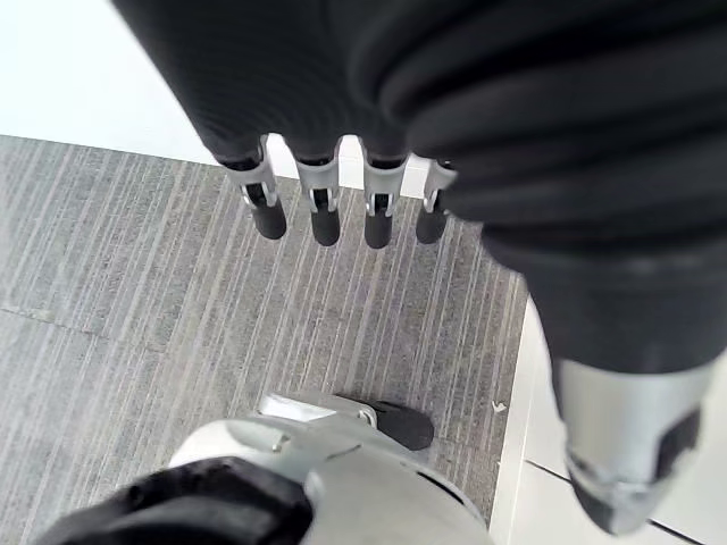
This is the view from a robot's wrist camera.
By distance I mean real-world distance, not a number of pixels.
Straight-line distance, the spot at 409,98 to the spot at 51,405: 87.4 cm.
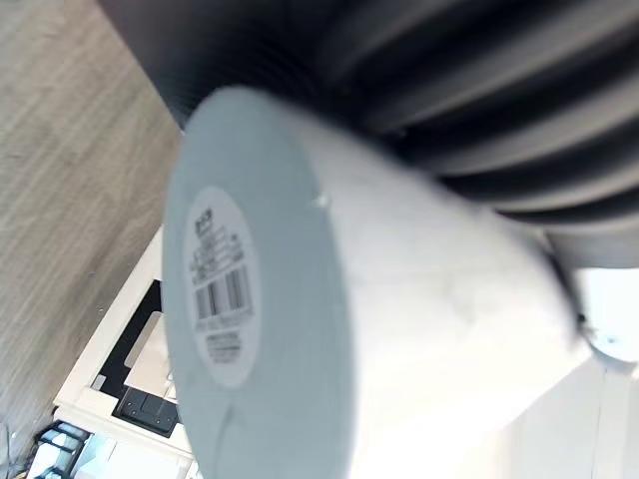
Straight-line distance, the spot at 216,291 to the spot at 542,257: 7.5 cm.
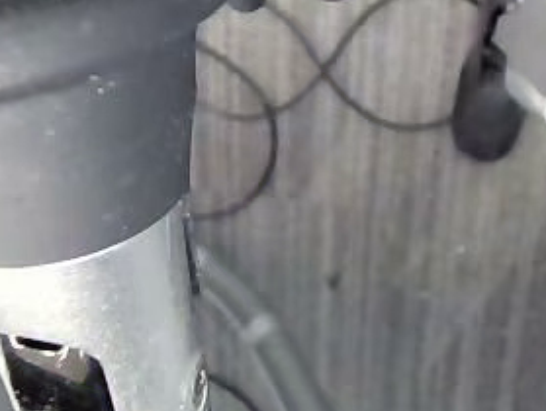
Straight-line distance, the spot at 409,12 to the spot at 108,331: 55.1 cm.
